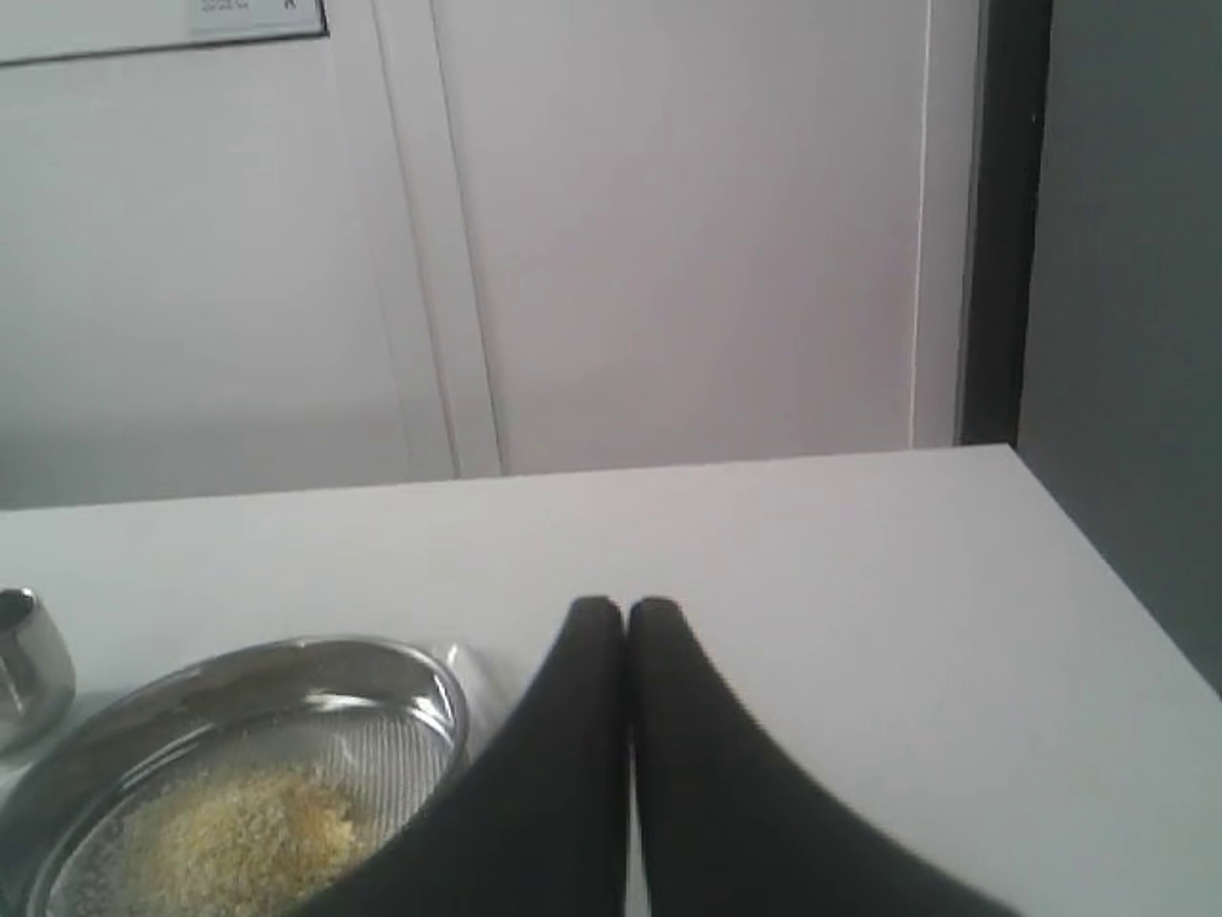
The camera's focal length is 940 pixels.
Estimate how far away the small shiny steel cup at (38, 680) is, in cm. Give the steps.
Physical size ≈ 7.8 cm
Edges: (38, 598), (38, 738)
Size in the image = 738 - 598 = 140 px
Depth = focal length * physical size / size in the image = 940 * 7.8 / 140 = 52.4 cm
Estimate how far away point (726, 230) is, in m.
1.11
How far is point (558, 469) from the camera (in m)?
1.25
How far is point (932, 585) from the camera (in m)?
0.60
